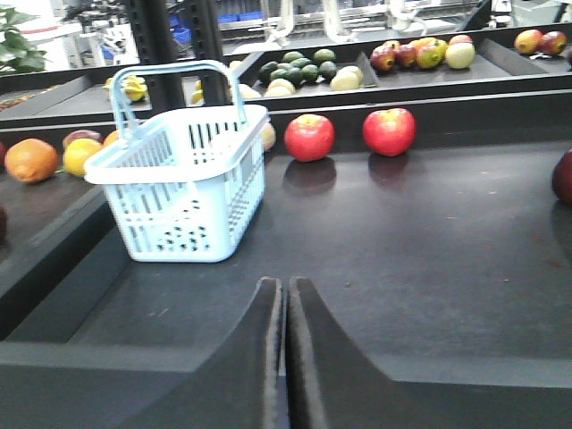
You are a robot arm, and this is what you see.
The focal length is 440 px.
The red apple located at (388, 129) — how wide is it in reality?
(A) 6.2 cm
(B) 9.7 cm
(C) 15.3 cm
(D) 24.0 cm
(B)
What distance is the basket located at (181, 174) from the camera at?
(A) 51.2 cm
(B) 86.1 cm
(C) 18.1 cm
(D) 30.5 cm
(A)
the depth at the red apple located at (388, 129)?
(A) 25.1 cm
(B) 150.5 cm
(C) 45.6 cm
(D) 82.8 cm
(D)
